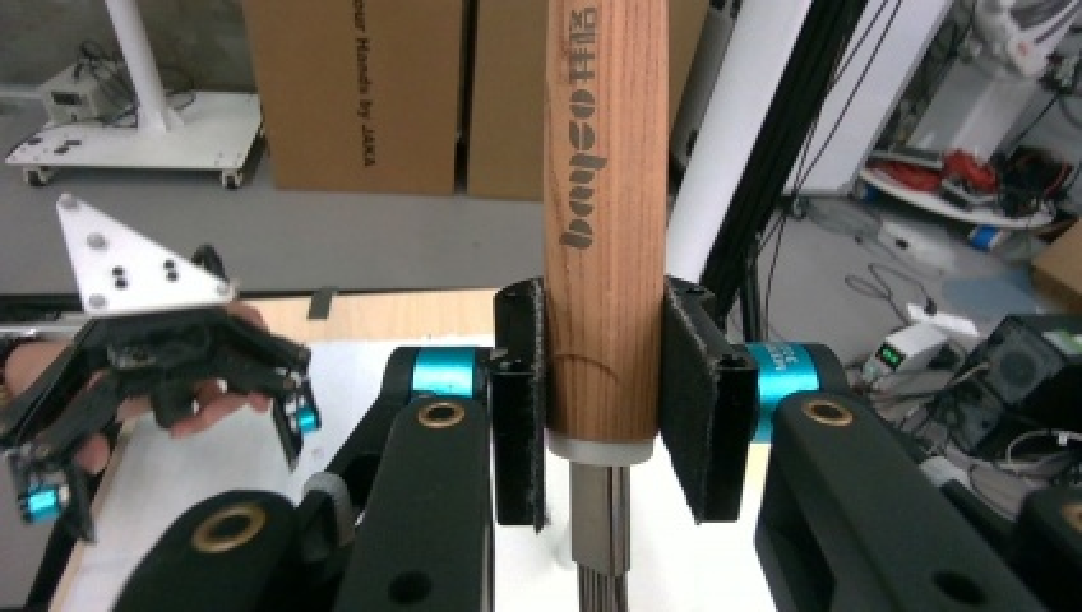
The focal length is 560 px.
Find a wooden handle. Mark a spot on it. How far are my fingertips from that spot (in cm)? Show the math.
Where the fingertips would meet: at (584, 337), depth ≈ 11.2 cm
Wooden handle: at (606, 70), depth ≈ 9.0 cm
Ahead = object depth - fingertip depth = 9.0 - 11.2 = -2.2 cm
Right of the fingertips ≈ 0.2 cm
Down from the fingertips ≈ -4.5 cm
Total distance = sqrt(ahead^2 + right^2 + down^2) = sqrt((-2.2)^2 + 0.2^2 + (-4.5)^2) = 5.0 cm
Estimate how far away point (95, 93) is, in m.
1.948
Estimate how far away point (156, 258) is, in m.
0.292
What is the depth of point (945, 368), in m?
1.628
